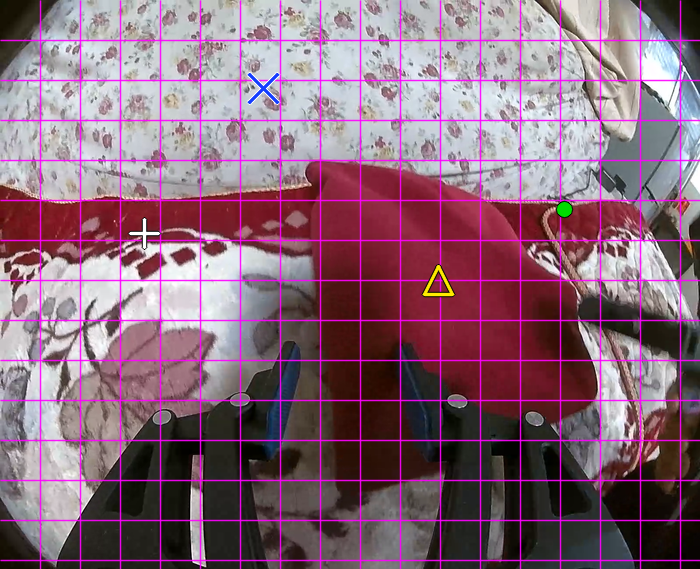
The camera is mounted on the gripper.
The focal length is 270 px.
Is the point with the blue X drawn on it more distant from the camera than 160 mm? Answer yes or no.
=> Yes
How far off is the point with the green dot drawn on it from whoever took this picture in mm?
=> 375
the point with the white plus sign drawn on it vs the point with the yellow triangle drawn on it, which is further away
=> point with the white plus sign drawn on it
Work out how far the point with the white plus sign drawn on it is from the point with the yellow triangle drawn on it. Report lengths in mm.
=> 280
